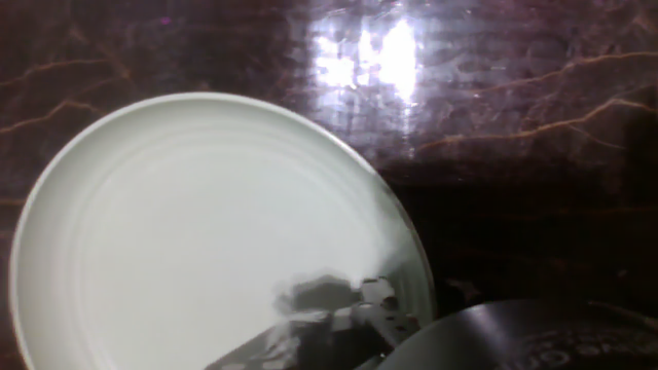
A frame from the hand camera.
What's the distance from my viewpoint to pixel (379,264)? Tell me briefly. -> Close to 21.4 centimetres.
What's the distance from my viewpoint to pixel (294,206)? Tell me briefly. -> Close to 22.4 centimetres.
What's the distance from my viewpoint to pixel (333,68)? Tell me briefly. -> Close to 21.6 centimetres.
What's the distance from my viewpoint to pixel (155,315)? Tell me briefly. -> Close to 24.1 centimetres.
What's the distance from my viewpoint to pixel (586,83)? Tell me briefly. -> Close to 20.4 centimetres.
